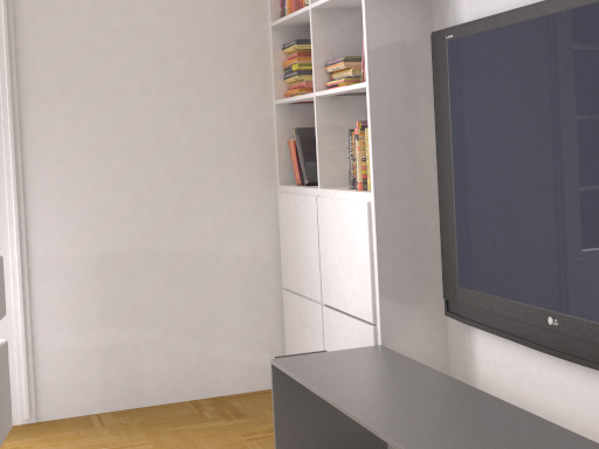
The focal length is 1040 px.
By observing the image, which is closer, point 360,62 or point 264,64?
point 360,62

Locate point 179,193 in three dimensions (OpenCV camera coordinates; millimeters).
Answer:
(-575, -153, 5114)

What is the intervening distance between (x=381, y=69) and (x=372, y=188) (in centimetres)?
46

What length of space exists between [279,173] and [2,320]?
1.45 m

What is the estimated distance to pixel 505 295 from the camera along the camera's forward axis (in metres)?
3.41

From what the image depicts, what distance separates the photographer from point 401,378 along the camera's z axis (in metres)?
3.42

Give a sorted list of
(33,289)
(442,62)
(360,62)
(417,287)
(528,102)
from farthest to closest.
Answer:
(33,289)
(360,62)
(417,287)
(442,62)
(528,102)

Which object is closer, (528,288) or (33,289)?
(528,288)

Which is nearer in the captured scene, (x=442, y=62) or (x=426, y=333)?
(x=442, y=62)

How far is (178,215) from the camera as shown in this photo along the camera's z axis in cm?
512

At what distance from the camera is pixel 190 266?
515 cm

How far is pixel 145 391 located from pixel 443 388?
7.36 ft

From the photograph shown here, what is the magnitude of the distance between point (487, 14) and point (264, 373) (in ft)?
7.96

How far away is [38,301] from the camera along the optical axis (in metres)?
4.96

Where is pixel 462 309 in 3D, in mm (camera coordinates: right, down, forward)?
(596, 311, 3773)

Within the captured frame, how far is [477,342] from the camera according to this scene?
3823 mm

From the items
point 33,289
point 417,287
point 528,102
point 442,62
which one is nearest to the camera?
point 528,102

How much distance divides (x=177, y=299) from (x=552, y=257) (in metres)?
2.47

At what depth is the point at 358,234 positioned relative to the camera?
4.12m

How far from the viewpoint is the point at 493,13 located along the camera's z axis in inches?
138

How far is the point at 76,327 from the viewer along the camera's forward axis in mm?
5018

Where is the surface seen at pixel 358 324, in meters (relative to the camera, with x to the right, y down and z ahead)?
(0.24, 0.40, 4.20)

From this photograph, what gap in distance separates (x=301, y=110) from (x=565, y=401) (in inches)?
96.6
